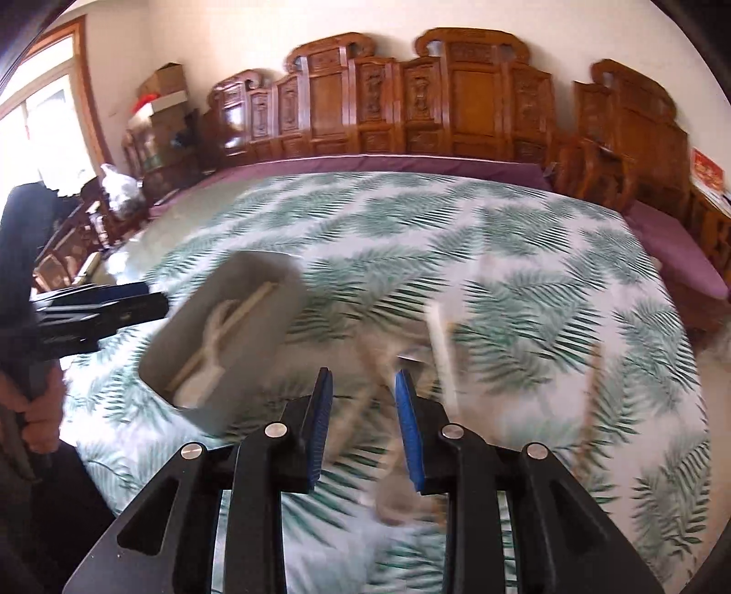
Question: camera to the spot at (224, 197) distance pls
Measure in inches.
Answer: about 27.6 in

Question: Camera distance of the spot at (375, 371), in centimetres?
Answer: about 25.2 cm

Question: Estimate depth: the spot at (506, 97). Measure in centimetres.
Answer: about 80.8 cm

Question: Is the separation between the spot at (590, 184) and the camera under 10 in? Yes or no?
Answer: no

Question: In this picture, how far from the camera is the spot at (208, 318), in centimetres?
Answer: about 31.6 cm

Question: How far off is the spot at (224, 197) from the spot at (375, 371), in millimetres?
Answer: about 721 mm

